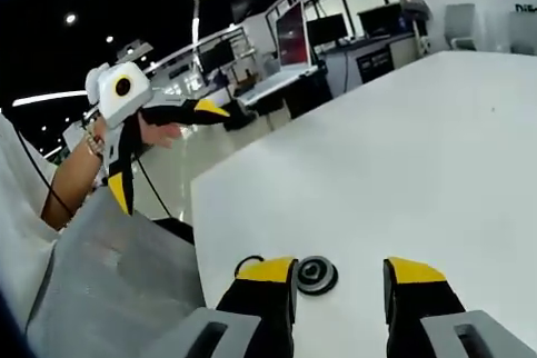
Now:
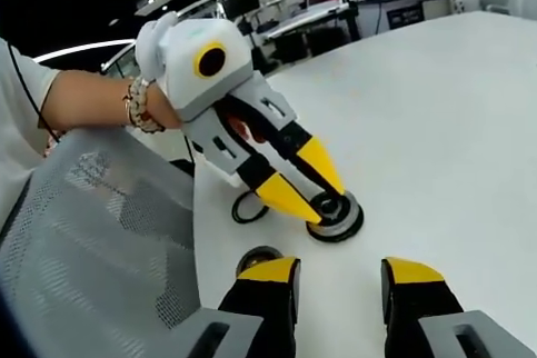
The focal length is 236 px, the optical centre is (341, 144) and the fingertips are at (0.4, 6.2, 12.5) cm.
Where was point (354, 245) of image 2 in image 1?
[333, 295]
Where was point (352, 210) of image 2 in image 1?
[329, 271]
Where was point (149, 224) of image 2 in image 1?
[163, 287]
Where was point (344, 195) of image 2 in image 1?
[321, 259]
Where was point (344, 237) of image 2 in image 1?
[325, 290]
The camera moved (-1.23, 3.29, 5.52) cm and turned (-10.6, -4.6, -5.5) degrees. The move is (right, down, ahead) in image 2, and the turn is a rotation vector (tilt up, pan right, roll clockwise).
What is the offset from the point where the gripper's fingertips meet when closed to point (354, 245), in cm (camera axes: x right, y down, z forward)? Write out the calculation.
In image 1: (333, 295)
Lens distortion: too large to triangulate
Estimated depth ~ 16.0 cm
Right of the camera ~ 0.9 cm
Down from the camera ~ 7.4 cm
From the fingertips = (right, down, depth) - fingertips = (0.9, 7.4, 16.0) - (0.4, 6.2, 12.5) = (0.5, 1.2, 3.5) cm
Between the fingers? no
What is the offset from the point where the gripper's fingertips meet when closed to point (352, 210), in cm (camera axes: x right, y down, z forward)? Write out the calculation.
In image 1: (329, 271)
Lens distortion: too large to triangulate
Estimated depth ~ 16.4 cm
Right of the camera ~ 0.8 cm
Down from the camera ~ 4.8 cm
From the fingertips = (right, down, depth) - fingertips = (0.8, 4.8, 16.4) - (0.4, 6.2, 12.5) = (0.4, -1.4, 3.9) cm
Between the fingers? no
